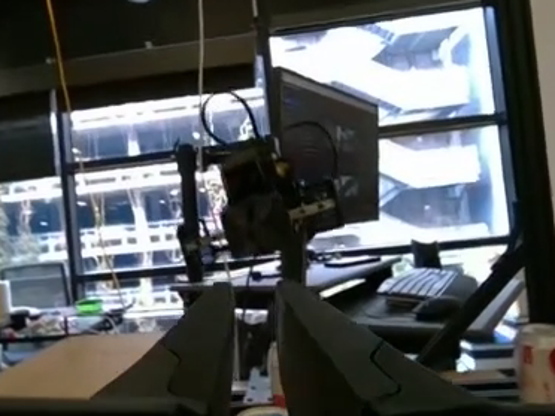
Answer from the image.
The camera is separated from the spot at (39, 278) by 321 centimetres.
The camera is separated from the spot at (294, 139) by 112 centimetres.
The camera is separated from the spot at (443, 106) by 350 centimetres.
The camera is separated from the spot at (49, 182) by 325 centimetres.
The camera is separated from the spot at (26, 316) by 225 centimetres.
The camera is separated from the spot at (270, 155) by 56 centimetres.
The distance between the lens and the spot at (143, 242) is 332 centimetres.
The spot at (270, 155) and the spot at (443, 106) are 321 centimetres apart.
